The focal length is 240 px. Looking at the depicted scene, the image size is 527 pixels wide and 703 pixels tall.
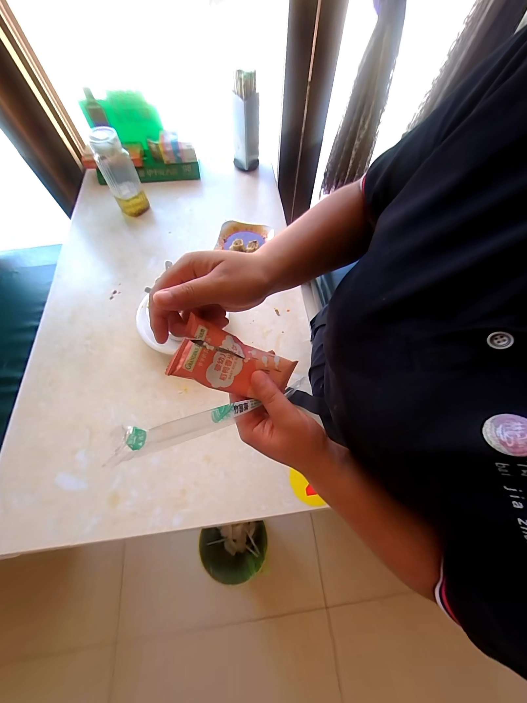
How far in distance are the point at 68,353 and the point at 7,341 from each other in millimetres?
582

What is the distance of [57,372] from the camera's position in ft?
1.88

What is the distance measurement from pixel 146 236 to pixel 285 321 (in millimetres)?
515

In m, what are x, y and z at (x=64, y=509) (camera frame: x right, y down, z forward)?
(-0.378, 0.299, 0.460)

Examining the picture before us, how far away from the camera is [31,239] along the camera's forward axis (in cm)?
119.1

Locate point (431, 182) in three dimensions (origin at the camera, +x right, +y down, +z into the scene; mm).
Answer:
(132, -133, 190)

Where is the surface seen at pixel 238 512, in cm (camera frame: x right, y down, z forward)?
(-4.8, 30.6, 46.2)

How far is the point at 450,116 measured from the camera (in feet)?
0.63

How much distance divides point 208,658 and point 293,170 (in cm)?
212.8

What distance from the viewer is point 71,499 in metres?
0.47

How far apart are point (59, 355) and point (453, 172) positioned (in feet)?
2.55

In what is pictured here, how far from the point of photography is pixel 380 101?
0.72m

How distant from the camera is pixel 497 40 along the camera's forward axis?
61.4cm

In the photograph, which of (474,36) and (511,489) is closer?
(511,489)

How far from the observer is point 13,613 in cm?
100.0

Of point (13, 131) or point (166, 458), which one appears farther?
point (13, 131)

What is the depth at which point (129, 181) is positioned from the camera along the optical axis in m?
0.76

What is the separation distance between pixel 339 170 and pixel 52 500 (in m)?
1.28

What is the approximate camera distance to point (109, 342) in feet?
2.01

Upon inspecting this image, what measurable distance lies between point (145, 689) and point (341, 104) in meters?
2.28

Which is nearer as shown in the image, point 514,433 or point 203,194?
point 514,433

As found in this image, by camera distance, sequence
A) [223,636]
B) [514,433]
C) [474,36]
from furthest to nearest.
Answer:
[223,636] > [474,36] > [514,433]

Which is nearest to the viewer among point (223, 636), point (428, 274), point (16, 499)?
point (428, 274)
